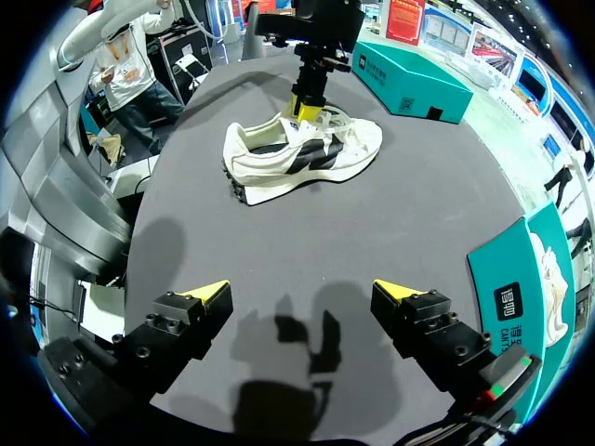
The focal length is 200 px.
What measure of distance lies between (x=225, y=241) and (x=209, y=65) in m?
2.65

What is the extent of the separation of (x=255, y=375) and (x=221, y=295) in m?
0.19

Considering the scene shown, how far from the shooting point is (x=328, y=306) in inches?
9.20

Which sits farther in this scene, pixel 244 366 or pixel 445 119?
pixel 445 119

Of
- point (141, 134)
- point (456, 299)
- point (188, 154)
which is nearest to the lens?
point (456, 299)

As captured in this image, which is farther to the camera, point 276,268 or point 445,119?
point 445,119

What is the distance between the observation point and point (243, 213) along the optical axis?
30.4 cm

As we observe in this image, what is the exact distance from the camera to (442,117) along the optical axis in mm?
441

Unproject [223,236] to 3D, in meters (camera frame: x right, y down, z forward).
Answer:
(-0.120, 0.035, 0.285)

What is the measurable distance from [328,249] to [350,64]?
32.76 inches

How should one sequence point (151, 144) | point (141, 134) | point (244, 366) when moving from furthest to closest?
point (151, 144) > point (141, 134) > point (244, 366)

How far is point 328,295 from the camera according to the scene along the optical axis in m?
0.24

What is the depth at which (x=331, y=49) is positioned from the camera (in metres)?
0.17

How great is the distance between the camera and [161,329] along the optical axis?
5.2 centimetres

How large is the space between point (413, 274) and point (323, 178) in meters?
0.21

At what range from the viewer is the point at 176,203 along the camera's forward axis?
12.46 inches

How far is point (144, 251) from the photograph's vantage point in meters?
0.27

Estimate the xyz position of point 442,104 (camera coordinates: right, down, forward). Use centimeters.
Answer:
(41.4, -32.0, 40.0)

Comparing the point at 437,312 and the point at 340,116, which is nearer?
the point at 437,312

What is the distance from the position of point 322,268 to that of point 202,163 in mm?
314

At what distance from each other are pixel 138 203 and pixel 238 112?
59.9 centimetres

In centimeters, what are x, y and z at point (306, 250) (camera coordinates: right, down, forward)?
(0.6, 5.2, 27.3)

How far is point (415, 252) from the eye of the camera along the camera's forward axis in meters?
0.26
